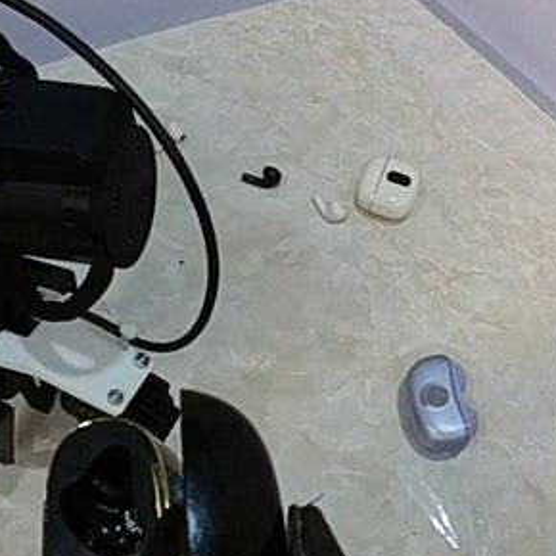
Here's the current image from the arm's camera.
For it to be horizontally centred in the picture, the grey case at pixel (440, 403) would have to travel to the left.
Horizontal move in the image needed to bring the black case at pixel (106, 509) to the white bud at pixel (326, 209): right.
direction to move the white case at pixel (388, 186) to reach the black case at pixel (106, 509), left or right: left
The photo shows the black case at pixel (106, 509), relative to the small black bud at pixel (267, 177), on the left.
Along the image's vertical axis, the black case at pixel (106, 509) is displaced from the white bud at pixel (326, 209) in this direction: down.
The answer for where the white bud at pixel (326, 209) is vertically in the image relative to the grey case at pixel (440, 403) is up.
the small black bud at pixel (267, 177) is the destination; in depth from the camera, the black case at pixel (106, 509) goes farther
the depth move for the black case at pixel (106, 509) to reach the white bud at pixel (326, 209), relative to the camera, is farther
